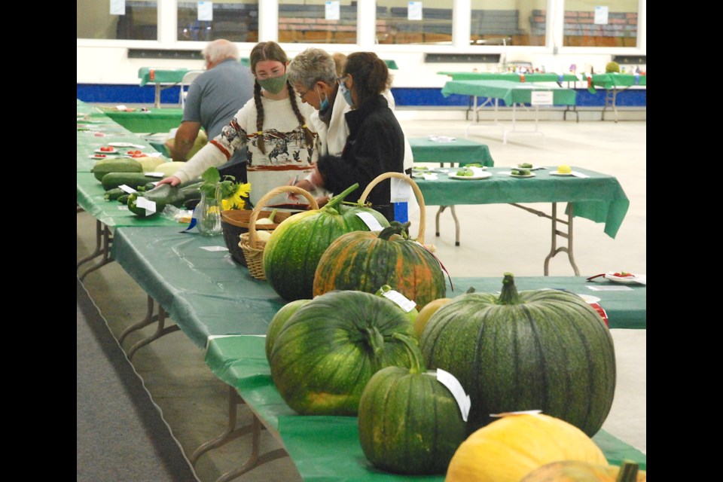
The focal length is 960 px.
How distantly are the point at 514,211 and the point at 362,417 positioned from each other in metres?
7.14

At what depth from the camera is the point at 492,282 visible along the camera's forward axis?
2980mm

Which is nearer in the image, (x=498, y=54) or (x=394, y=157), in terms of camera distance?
(x=394, y=157)

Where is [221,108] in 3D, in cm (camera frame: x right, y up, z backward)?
(-73, 70, -505)

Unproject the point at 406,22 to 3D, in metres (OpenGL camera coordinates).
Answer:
(0.86, 4.18, -18.47)

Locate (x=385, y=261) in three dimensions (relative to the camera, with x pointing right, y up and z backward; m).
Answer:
(0.05, -0.04, -2.00)

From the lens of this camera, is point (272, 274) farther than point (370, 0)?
No

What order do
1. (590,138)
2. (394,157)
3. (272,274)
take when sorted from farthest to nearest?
(590,138) > (394,157) > (272,274)

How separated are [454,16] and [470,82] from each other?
4784mm

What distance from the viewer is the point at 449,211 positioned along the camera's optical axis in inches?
333

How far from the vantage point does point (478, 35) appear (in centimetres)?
1878

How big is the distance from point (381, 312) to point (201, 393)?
226 centimetres

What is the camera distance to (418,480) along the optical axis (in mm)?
1407

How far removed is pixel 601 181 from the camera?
553cm

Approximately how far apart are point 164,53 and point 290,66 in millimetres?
14134

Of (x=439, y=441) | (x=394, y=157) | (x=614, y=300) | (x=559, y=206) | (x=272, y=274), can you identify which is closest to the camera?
(x=439, y=441)

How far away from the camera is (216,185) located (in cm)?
333

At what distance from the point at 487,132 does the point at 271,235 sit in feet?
41.9

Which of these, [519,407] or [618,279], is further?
[618,279]

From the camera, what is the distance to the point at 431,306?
182 cm

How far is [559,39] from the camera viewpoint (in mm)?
18906

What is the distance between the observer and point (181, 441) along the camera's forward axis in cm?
330

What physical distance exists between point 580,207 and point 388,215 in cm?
266
